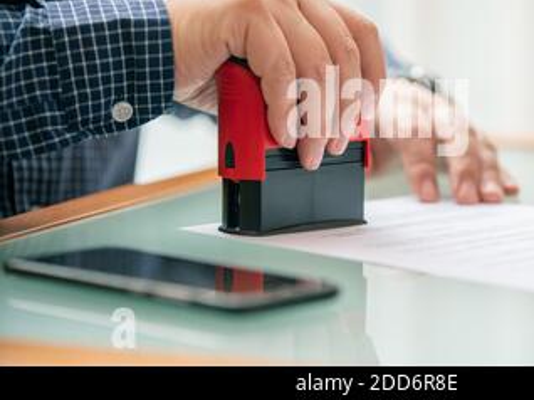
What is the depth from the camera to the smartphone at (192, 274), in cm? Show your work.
Edges: (5, 262), (337, 291)
Physical span parallel to the image plane ≈ 14.7 cm
Span in the image = sqrt((337 - 5)^2 + (291 - 262)^2) = 333 px
Focal length ≈ 2560 px
Distance from the camera = focal length * physical span / span in the image = 2560 * 14.7 / 333 = 113.0 cm
